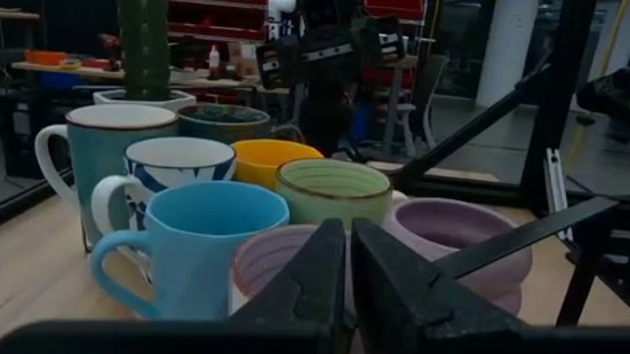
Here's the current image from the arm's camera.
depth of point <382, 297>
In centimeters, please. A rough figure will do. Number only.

8

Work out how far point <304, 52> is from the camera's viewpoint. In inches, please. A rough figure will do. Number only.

21

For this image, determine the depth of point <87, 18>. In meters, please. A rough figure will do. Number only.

3.44

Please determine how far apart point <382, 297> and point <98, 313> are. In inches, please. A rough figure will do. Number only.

14

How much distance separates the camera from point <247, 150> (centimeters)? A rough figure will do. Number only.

41

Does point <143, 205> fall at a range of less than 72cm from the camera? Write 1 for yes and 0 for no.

1

